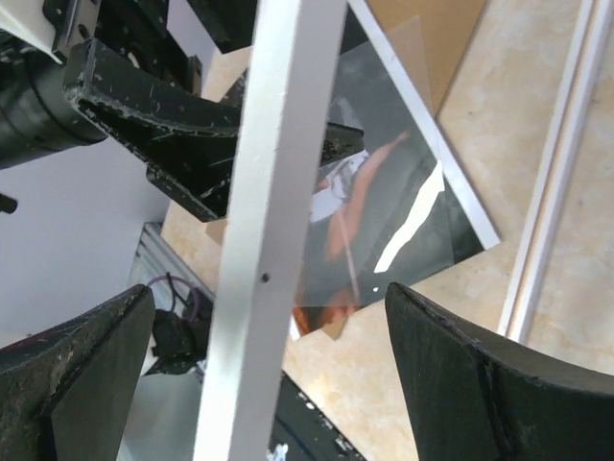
Determine the distance from the spot at x=39, y=30 to the spot at x=120, y=420. In cm, please.
=> 13.5cm.
does the spot at x=2, y=39 sit further than 26cm away from the lens
Yes or no?
=> No.
Which one is more distant from the lens: the spot at x=39, y=30 or the spot at x=182, y=349?
=> The spot at x=182, y=349.
Which one is closer up, the spot at x=354, y=94 or the spot at x=483, y=88?
=> The spot at x=483, y=88.
Give the depth of the spot at x=120, y=420 relative to the camera. In cm, please.
=> 11.4cm.
